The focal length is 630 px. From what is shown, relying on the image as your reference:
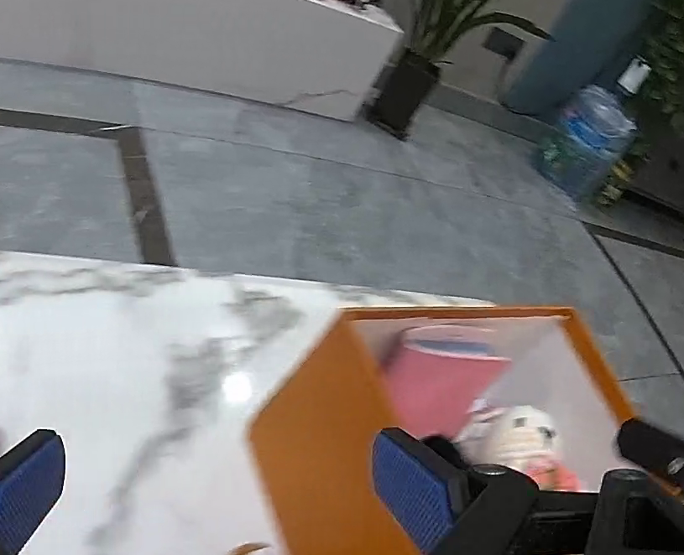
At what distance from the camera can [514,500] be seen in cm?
9.2

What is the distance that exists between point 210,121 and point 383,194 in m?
0.45

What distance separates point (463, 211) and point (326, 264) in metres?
0.61

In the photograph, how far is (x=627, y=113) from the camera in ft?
7.18

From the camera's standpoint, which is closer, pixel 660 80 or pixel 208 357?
pixel 208 357

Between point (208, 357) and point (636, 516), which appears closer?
point (636, 516)

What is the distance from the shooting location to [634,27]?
2.15 metres

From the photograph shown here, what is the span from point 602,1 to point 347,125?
1178 millimetres

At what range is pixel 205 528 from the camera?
0.30 metres

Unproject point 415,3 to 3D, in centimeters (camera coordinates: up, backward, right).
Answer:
(81.5, -175.4, 24.5)

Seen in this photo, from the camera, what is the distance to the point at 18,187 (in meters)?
0.94

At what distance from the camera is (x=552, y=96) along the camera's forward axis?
230.2 centimetres

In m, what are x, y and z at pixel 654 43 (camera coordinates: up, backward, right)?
(0.888, -2.095, 1.246)

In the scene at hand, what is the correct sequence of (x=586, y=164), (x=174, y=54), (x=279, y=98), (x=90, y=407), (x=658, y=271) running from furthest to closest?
(x=658, y=271)
(x=586, y=164)
(x=279, y=98)
(x=174, y=54)
(x=90, y=407)

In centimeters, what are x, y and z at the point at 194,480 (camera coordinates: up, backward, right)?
(-11.1, -32.0, -7.7)

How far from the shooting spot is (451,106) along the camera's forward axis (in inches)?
84.65

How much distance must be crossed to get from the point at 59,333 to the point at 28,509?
9.94 inches

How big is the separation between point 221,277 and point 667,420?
60.22 inches

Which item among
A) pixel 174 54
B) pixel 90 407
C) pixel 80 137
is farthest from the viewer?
pixel 174 54

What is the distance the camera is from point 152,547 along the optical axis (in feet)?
0.92

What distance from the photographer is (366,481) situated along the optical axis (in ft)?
0.89

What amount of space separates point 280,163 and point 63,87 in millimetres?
504

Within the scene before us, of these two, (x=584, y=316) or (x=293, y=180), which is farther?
(x=584, y=316)
